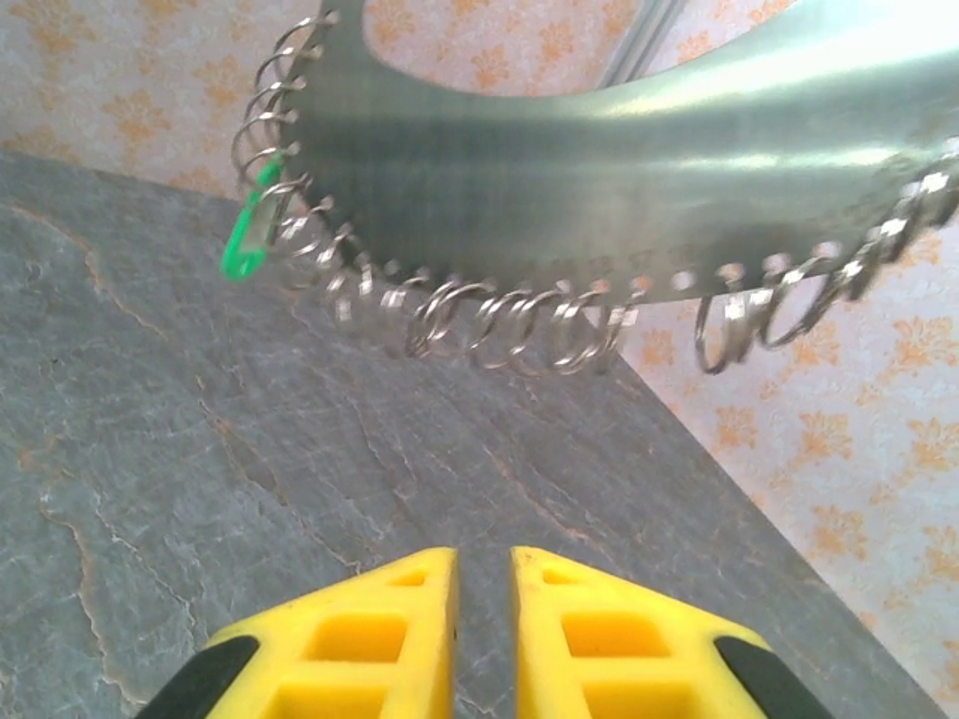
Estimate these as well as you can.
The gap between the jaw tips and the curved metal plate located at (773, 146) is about 10.2 centimeters.
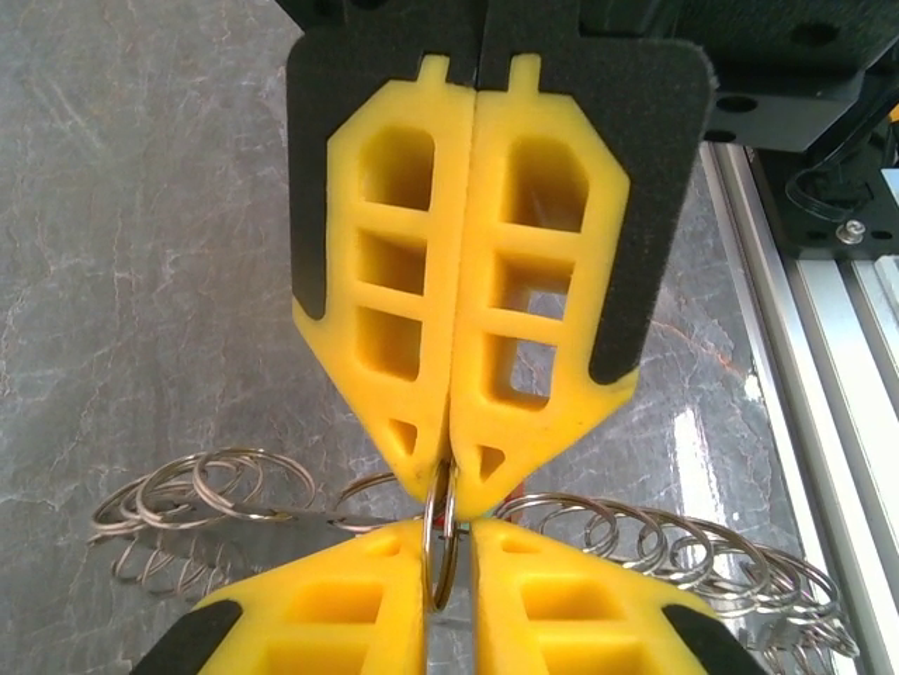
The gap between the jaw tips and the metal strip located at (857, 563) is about 23.2 centimeters.
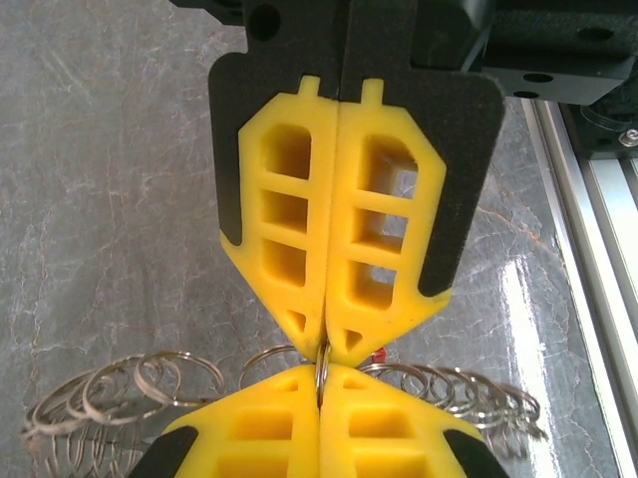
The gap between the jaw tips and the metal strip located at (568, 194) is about 28.9 centimeters.
